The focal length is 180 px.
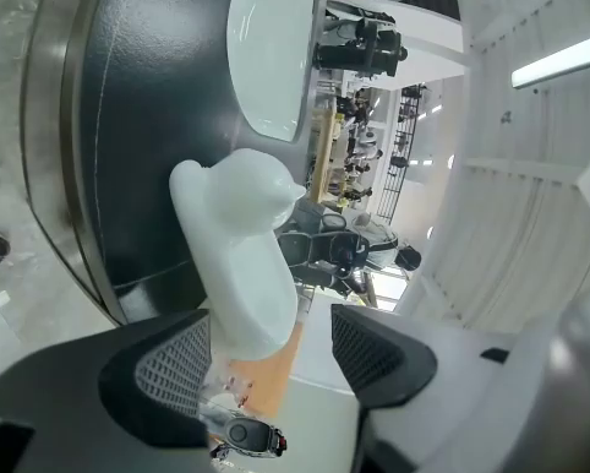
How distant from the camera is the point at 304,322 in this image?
12.926 feet

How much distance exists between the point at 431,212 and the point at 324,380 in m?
6.617

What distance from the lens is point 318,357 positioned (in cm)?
337.0

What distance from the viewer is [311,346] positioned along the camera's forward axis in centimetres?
354.9

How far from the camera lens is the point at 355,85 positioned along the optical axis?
2.253 metres

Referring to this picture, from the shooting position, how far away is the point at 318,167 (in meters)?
1.551

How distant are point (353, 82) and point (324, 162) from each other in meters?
1.794

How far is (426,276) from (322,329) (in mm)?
2334

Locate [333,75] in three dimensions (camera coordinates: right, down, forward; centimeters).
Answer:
(55.3, -200.2, 183.3)

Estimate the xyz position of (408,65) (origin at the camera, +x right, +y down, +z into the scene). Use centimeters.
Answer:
(234.1, -319.0, 247.4)

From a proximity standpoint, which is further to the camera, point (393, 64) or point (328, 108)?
point (328, 108)

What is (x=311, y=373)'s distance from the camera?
3.091m

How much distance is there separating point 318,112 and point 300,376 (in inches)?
155.14

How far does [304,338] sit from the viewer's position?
144.44 inches

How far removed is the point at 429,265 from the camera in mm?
2783

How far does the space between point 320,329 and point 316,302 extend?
726 millimetres

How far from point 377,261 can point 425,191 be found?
6926 mm

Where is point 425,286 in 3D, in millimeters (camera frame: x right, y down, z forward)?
(2137, 842, 2760)

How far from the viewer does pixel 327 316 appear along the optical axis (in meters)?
4.214
